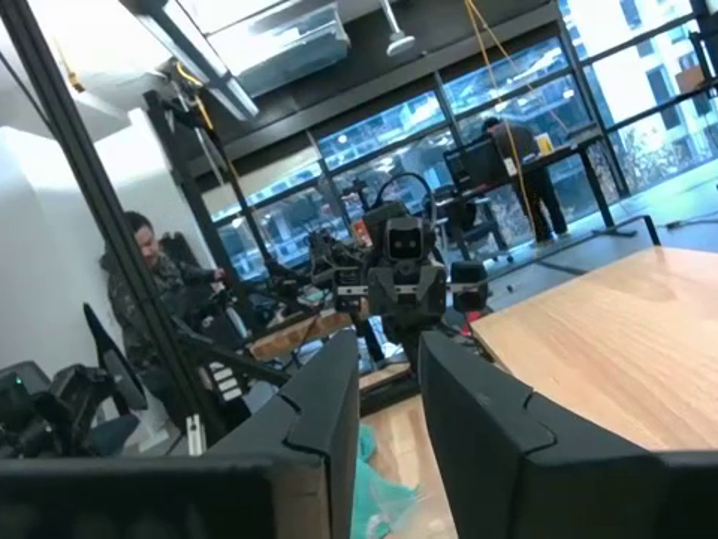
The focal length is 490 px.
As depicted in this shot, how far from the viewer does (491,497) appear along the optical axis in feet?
0.238

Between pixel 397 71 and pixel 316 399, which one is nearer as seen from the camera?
pixel 316 399

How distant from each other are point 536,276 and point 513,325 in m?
3.555

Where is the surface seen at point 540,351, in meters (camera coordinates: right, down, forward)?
(0.131, 0.059, 0.352)

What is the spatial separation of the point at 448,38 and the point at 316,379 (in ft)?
14.786

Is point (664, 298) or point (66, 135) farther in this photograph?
point (66, 135)

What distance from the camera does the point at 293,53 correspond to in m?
3.759

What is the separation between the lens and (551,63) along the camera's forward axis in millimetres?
4039

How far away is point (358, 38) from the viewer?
13.528 feet

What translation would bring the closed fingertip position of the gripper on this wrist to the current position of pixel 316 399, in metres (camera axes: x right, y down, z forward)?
(-0.016, 0.001, -0.038)

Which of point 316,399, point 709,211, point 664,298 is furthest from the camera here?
point 709,211

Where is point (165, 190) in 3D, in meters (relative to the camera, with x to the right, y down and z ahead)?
(-1.487, -0.603, 3.710)

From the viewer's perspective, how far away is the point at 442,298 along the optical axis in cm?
58.2

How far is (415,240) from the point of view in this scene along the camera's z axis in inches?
23.88

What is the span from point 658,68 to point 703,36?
0.447 m

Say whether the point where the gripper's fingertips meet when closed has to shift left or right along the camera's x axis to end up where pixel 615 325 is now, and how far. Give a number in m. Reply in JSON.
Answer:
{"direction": "right", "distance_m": 0.170}

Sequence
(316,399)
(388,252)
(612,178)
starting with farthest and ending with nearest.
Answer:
(612,178) > (388,252) > (316,399)

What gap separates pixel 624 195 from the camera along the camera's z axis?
4042 mm

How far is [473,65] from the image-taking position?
410.0cm

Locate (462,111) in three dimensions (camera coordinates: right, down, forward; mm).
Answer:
(884, -1343, 4139)

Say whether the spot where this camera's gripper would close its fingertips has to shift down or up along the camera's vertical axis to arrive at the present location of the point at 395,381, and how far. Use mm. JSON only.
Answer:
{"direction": "down", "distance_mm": 166}

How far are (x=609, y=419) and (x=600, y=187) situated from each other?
4333mm

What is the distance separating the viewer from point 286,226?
173.85 inches

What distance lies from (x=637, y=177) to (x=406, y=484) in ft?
14.045

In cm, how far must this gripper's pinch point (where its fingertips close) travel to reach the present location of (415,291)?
47.9

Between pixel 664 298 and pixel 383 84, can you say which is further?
pixel 383 84

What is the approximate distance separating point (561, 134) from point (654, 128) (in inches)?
29.66
